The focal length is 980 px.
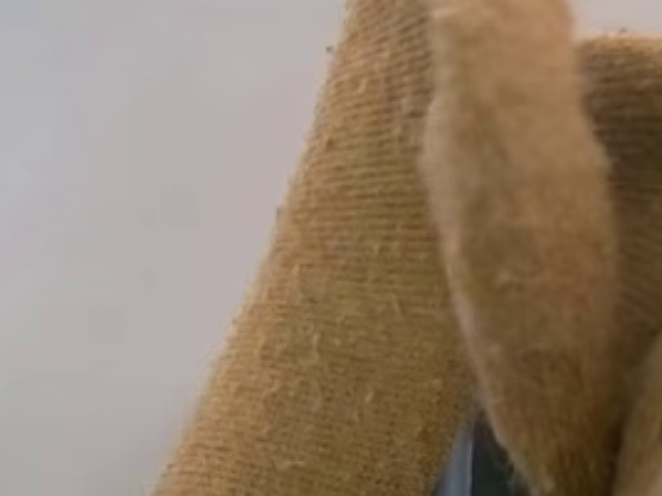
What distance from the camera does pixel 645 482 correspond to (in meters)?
0.062

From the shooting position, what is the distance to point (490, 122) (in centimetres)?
7.9

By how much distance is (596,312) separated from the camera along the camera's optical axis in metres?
0.075

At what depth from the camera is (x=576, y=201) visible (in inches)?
3.08

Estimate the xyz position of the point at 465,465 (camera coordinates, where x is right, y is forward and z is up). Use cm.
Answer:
(1.0, 7.1, -1.6)

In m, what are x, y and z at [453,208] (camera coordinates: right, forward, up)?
(0.010, 0.082, 0.003)

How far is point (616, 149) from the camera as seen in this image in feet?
0.266

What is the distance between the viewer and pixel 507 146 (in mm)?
79

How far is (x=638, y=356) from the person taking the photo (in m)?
0.074

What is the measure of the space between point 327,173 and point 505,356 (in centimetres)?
3.9

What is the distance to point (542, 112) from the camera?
3.14 inches

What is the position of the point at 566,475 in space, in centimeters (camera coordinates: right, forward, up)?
(1.7, 6.7, -1.6)

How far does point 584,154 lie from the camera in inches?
3.14

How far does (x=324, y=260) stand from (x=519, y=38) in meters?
0.035

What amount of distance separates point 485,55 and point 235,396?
0.047 m
